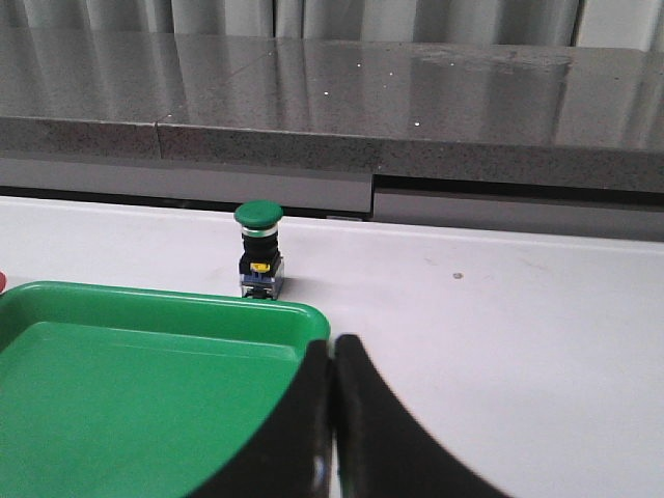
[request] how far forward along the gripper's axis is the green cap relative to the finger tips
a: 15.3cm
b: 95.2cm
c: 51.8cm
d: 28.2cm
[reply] d
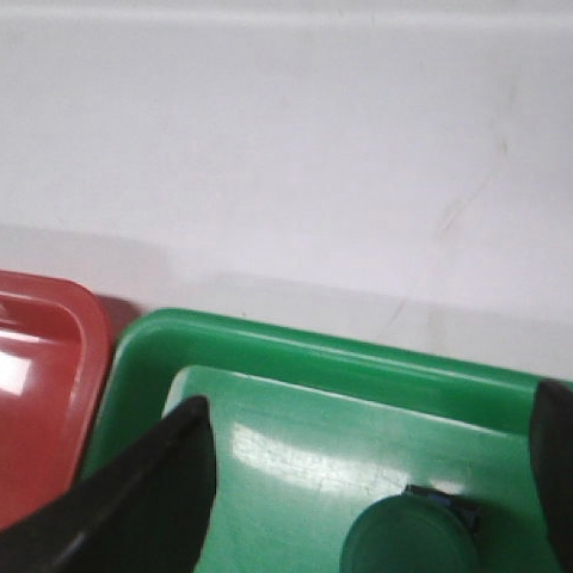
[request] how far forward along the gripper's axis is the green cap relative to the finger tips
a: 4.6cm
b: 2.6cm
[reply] b
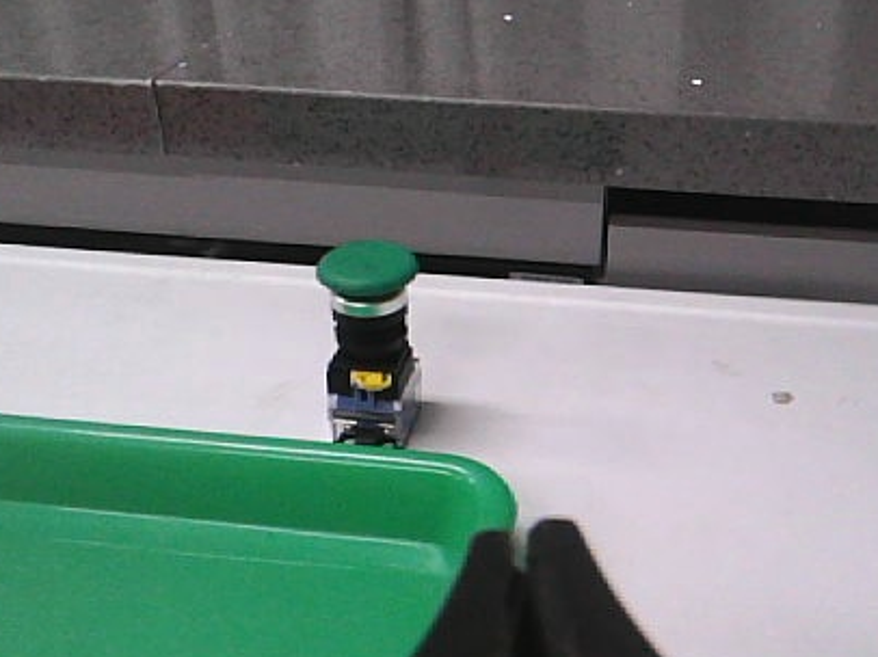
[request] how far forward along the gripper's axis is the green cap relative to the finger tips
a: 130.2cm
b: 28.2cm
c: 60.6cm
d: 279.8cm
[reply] b
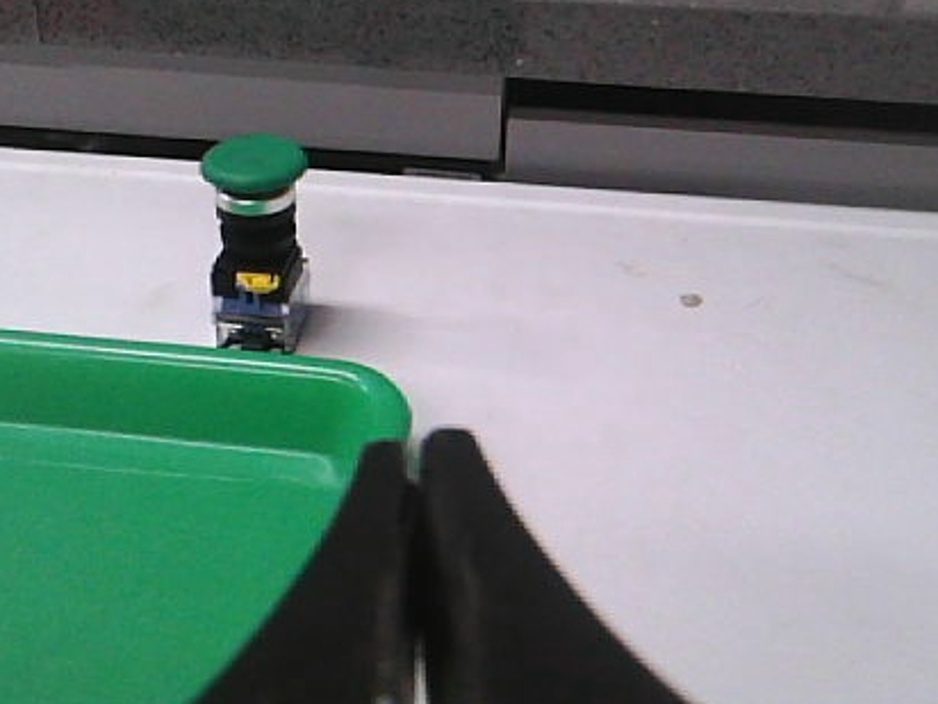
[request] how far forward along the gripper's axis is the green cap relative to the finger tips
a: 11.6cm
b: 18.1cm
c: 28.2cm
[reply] c
